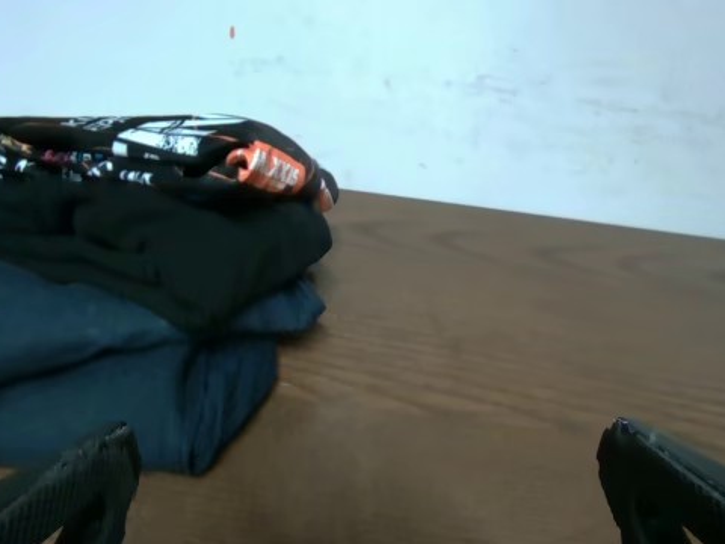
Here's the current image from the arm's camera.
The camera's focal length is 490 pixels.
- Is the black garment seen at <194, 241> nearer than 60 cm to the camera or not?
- Yes
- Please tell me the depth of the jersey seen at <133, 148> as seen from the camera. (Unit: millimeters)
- Close to 275 mm.
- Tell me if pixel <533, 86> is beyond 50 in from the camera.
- No
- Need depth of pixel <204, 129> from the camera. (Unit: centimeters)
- Roughly 28.1 cm from the viewpoint.
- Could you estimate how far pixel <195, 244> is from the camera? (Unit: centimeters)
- Approximately 26.6 cm.
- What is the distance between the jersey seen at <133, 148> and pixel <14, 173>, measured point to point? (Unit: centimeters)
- Around 9.8 cm.
